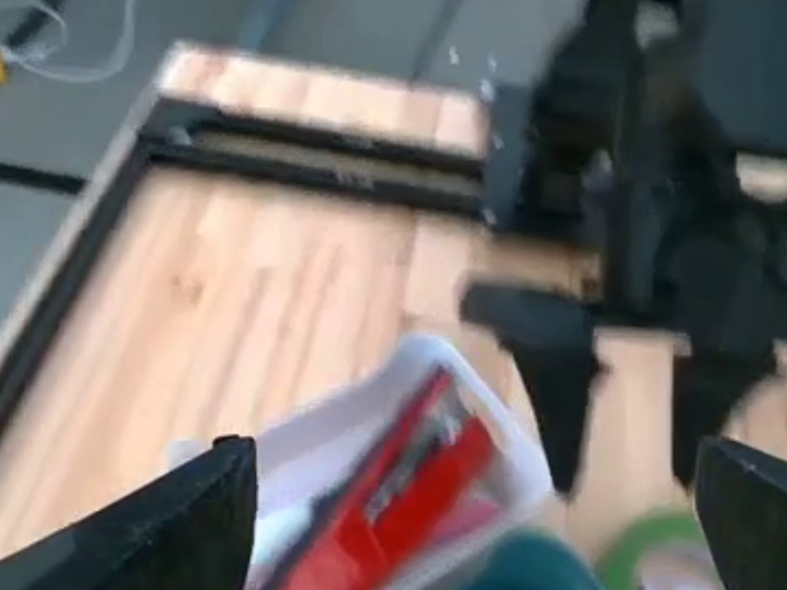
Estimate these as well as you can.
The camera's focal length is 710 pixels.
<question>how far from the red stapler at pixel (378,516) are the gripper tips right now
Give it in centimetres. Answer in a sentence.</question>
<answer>The separation between the fingertips and the red stapler at pixel (378,516) measures 30.5 centimetres.</answer>
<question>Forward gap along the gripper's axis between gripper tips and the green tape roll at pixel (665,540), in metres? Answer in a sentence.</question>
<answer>In the pointing direction, the distance still to close between the jaws and the green tape roll at pixel (665,540) is 0.303 metres.</answer>
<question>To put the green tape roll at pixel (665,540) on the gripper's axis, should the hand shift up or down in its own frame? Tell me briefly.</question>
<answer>It's down.</answer>
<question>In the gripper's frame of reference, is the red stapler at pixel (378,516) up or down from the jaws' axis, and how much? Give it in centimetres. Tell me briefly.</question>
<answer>Move the gripper 17.1 centimetres down.</answer>
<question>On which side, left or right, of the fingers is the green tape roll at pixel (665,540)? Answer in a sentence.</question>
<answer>The green tape roll at pixel (665,540) is positioned to the gripper's right.</answer>
